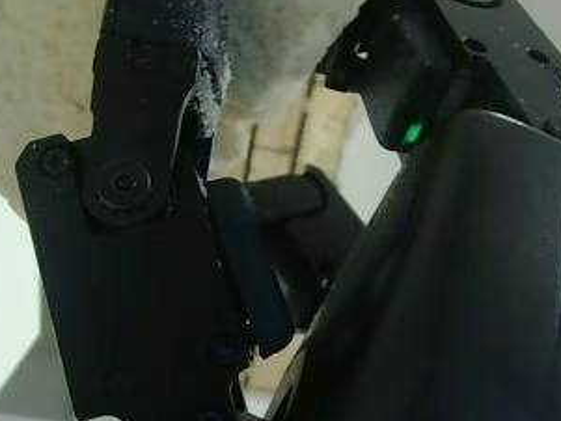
Q1. From the camera, how far is the surface at <498, 418>? Reply in plain English.
A1. 2.2 inches.

Q2. Is the surface at <176, 215> less than 7.5 inches out from the lens? Write 1 for yes and 0 for no.
A2. 1

Q3. The surface at <492, 295> and the surface at <176, 215>: distance? Reply in plain English.
A3. Around 1.7 inches, point to point.

Q4. Which is the far one, the surface at <13, 263> or the surface at <142, 129>? Reply in plain English.
A4. The surface at <13, 263>, it's more distant.

Q5. Is it more than 4.6 inches from the camera to the surface at <492, 295>? Write 1 for yes and 0 for no.
A5. 0

Q6. Report the point-to-point distance between the surface at <183, 414> and the surface at <442, 369>. Reply in plain English.
A6. Just about 1.4 inches.

Q7. The surface at <442, 369> is how far from the camera? Reply in plain English.
A7. The surface at <442, 369> sits about 2.2 inches away.

Q8. Say the depth of the surface at <183, 414>. Reply in plain English.
A8. Somewhere near 2.8 inches.

